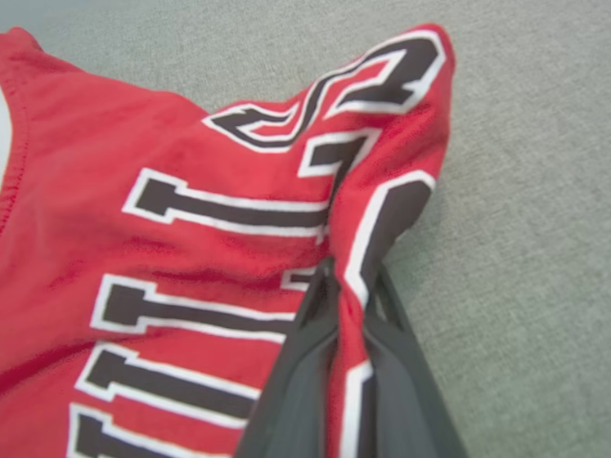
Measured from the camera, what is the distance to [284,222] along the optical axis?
3.71 inches

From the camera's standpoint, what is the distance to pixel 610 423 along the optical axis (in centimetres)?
8.3

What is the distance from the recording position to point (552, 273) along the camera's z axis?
106 millimetres

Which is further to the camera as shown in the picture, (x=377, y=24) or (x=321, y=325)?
(x=377, y=24)

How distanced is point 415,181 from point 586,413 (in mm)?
69

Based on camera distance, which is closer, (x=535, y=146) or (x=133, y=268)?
(x=133, y=268)

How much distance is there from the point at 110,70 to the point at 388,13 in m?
0.147

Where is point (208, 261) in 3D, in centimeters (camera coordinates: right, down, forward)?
(-2.3, 0.8, 9.8)

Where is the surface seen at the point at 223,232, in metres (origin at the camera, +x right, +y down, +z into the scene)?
(-0.019, 0.001, 0.098)

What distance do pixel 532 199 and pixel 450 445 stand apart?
0.096 m

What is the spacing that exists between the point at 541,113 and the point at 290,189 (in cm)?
11.0

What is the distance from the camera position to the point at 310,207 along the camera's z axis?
9.3 centimetres

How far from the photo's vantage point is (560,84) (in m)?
0.149

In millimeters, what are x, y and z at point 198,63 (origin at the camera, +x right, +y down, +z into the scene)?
(-52, -82, 208)

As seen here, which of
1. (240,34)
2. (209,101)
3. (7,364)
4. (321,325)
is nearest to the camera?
(321,325)

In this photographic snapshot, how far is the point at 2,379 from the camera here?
0.327ft

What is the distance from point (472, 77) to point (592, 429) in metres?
0.135

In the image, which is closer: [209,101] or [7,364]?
[7,364]

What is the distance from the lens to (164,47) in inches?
9.05

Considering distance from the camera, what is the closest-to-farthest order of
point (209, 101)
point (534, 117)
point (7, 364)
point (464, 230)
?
point (7, 364) → point (464, 230) → point (534, 117) → point (209, 101)

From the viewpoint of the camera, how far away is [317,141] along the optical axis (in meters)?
0.092

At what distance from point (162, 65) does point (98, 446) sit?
0.181 meters

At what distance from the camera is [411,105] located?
0.090 metres
